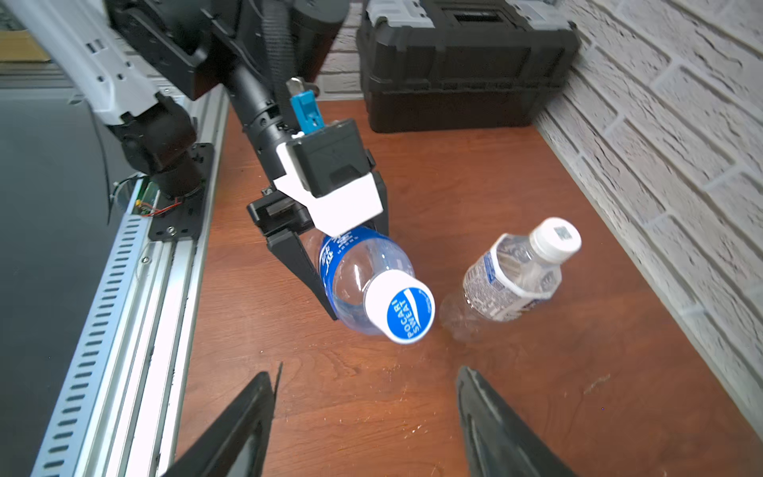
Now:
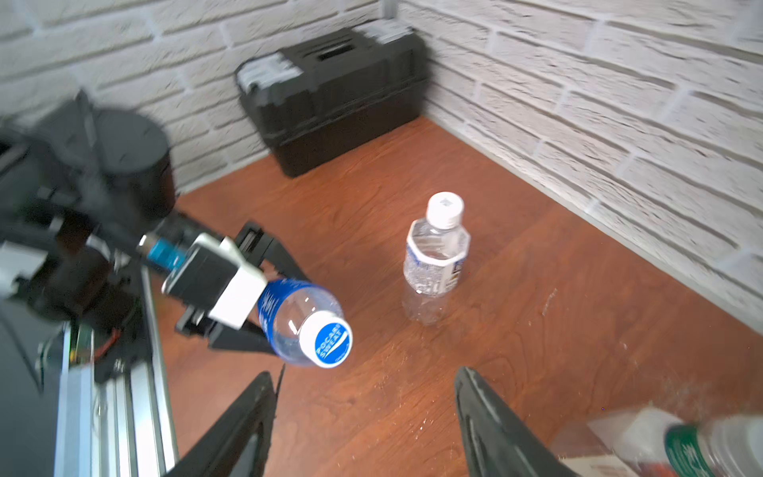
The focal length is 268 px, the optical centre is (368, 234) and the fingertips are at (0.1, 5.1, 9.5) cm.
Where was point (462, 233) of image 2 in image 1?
[551, 272]
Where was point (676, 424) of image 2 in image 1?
out of view
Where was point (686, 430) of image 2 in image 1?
out of view
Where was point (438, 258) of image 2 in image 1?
[516, 286]
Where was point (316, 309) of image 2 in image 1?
[395, 269]
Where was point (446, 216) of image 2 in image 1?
[556, 247]
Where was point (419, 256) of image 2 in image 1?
[498, 273]
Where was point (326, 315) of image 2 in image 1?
[410, 279]
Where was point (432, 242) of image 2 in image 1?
[508, 264]
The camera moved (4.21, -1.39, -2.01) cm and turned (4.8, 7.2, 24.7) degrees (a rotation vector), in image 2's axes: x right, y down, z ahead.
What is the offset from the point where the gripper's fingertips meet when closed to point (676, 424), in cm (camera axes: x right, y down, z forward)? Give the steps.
In image 1: out of view, so can't triangulate
Depth by eye ≈ 19.5 cm
Right of the camera ≈ 22.5 cm
Down from the camera ≈ 12.9 cm
From the fingertips = (right, down, depth) − fingertips = (22.5, 12.9, 19.5) − (0.1, 5.1, 9.5) = (22.4, 7.8, 10.0) cm
Between the fingers? no
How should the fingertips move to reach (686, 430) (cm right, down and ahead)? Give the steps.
In image 1: out of view, so can't triangulate
Depth by eye ≈ 18.8 cm
Right of the camera ≈ 22.4 cm
Down from the camera ≈ 12.8 cm
From the fingertips = (right, down, depth) − fingertips = (22.4, 12.8, 18.8) − (0.1, 5.1, 9.5) = (22.3, 7.7, 9.3) cm
Between the fingers? no
